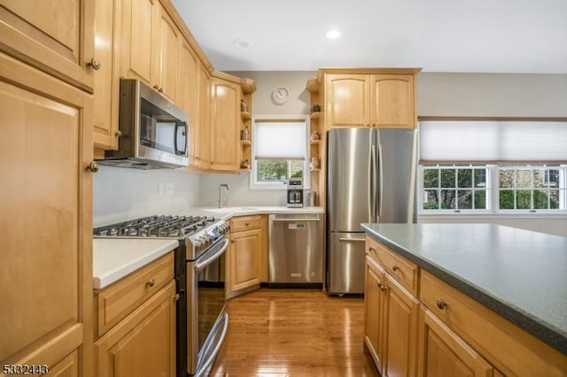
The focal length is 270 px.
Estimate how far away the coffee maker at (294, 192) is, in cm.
333.6
